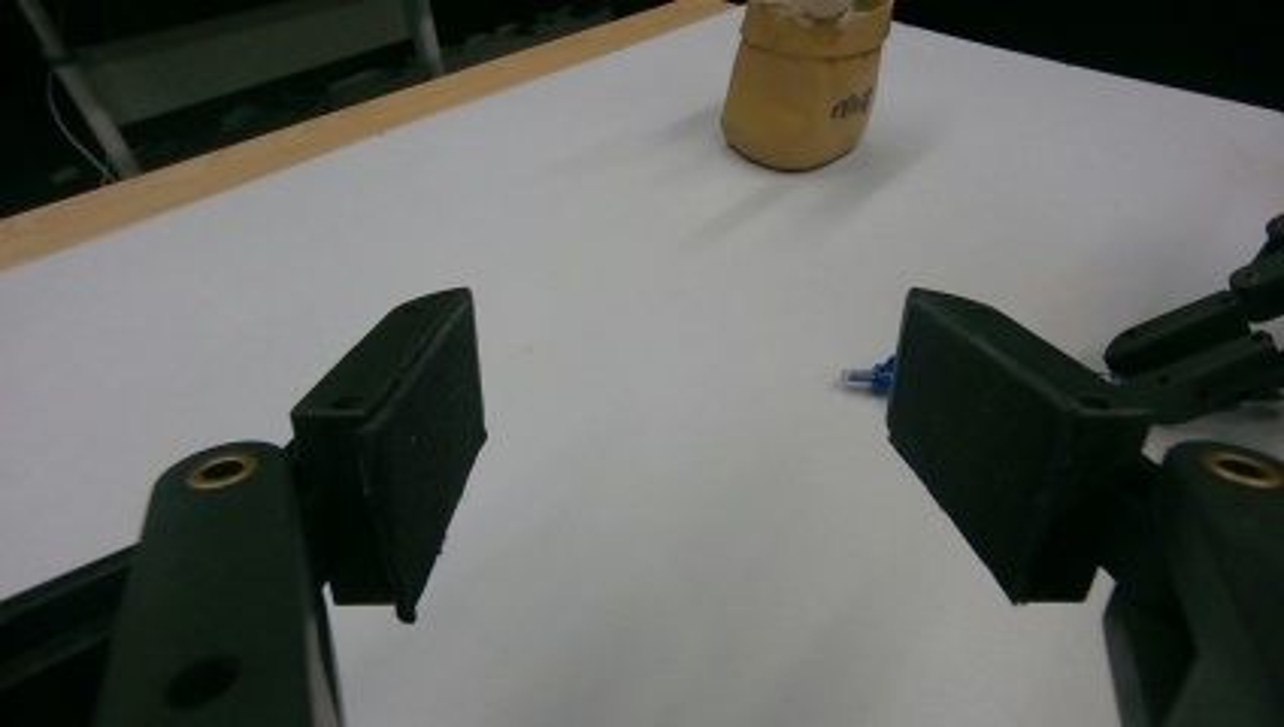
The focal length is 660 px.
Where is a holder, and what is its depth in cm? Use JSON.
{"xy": [804, 92], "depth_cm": 32.5}
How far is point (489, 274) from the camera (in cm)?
29.0
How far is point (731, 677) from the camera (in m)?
0.168
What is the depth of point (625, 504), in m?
0.205
